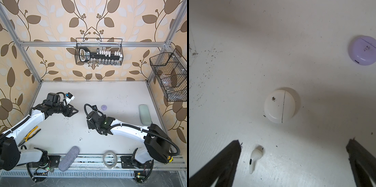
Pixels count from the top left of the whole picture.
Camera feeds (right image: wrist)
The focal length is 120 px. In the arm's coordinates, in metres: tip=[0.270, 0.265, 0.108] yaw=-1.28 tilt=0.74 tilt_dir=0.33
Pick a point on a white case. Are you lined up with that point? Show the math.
White case: pixel (279, 106)
Spot straight below the gripper: (294, 131)
Gap right in the picture ≈ -0.023 m
Gap up in the picture ≈ 0.036 m
Picture right, in the arm's axes = (cos(yaw), sin(yaw)) = (cos(-1.28), sin(-1.28)) = (0.287, -0.958)
Picture up, in the arm's axes = (-sin(yaw), cos(yaw)) = (0.958, 0.287)
Move = gap right × picture right + gap up × picture up = -0.023 × (0.287, -0.958) + 0.036 × (0.958, 0.287) = (0.028, 0.032) m
Target = tip + move = (0.270, 0.265) + (0.028, 0.032) = (0.298, 0.297) m
Distance to move = √(0.028² + 0.032²) = 0.043 m
Lined up (within 0.02 m)? 0.043 ≥ 0.02, so no
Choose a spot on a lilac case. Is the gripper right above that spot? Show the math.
Lilac case: pixel (365, 50)
Spot straight below the gripper: (294, 131)
Gap right in the picture ≈ 0.119 m
Gap up in the picture ≈ 0.121 m
Picture right, in the arm's axes = (cos(yaw), sin(yaw)) = (cos(-1.28), sin(-1.28)) = (0.287, -0.958)
Picture up, in the arm's axes = (-sin(yaw), cos(yaw)) = (0.958, 0.287)
Move = gap right × picture right + gap up × picture up = 0.119 × (0.287, -0.958) + 0.121 × (0.958, 0.287) = (0.150, -0.079) m
Target = tip + move = (0.270, 0.265) + (0.150, -0.079) = (0.420, 0.186) m
Distance to move = √(0.150² + (-0.079)²) = 0.170 m
Lined up (within 0.02 m)? 0.170 ≥ 0.02, so no
